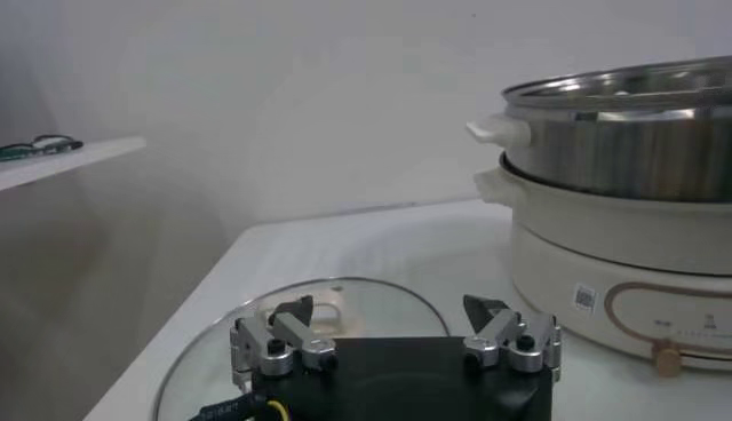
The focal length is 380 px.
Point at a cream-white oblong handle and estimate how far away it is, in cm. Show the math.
Pixel: (501, 130)
Endpoints: (468, 131), (530, 131)
Span in the image = 530 - 468 = 62 px
Physical span: about 5.8 cm
Distance from the camera = focal length * physical span / span in the image = 380 * 5.8 / 62 = 35.5 cm
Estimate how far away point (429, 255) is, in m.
0.543
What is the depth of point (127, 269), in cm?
80.4
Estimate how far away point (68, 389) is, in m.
0.925
